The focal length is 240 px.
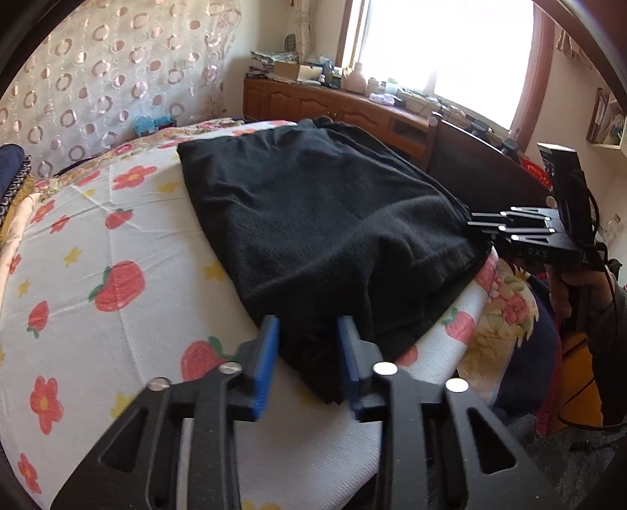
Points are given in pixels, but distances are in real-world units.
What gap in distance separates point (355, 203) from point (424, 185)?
101 millimetres

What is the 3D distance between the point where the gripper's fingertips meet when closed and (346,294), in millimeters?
28

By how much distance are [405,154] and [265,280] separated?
4.113ft

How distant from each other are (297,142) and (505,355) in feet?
1.92

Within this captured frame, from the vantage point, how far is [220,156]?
0.24 metres

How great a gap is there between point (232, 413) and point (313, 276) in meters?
0.09

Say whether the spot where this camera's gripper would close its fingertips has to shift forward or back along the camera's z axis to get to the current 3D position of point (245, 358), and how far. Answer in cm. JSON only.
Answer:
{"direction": "back", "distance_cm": 4.7}

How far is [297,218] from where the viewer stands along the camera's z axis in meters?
0.19

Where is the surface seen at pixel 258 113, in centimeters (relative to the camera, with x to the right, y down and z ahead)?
(-41.8, -128.7, 175.7)

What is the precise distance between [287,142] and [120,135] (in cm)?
191.7

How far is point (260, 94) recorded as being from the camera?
1626mm

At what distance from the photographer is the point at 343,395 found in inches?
4.48

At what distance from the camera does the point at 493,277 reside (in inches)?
8.50

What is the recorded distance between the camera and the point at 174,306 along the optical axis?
142 millimetres

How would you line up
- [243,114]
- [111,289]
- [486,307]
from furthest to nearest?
1. [243,114]
2. [486,307]
3. [111,289]

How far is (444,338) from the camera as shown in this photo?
155mm

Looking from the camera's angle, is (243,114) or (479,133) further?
(243,114)

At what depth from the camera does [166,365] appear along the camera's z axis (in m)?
0.12

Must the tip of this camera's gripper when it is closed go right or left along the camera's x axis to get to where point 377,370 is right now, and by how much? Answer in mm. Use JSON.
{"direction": "right", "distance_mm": 24}

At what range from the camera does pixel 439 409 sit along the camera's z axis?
2.38 inches

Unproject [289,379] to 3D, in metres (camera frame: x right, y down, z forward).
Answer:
(-0.010, 0.064, 0.124)

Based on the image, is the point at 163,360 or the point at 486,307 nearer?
the point at 163,360

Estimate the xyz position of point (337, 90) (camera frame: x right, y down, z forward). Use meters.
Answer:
(0.202, -1.180, 1.332)

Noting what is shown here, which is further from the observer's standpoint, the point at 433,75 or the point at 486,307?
the point at 433,75

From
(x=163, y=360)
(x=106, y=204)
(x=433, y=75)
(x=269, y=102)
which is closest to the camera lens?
(x=163, y=360)

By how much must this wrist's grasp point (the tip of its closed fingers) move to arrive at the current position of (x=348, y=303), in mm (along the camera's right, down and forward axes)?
(23, -13, 0)

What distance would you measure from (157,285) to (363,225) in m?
0.15
